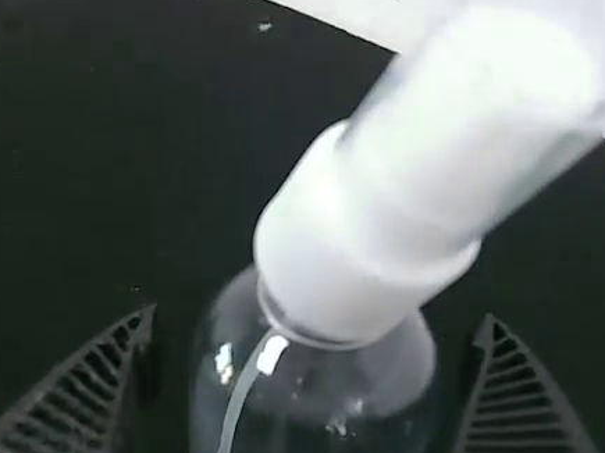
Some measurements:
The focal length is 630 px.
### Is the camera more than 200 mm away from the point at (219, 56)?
Yes.

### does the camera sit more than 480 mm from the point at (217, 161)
No.

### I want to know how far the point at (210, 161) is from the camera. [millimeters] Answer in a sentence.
It's roughly 273 mm from the lens.

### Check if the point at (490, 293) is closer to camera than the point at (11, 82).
Yes.

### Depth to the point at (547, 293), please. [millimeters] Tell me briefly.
About 238 mm from the camera.

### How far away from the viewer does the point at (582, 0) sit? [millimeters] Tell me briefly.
Around 314 mm.

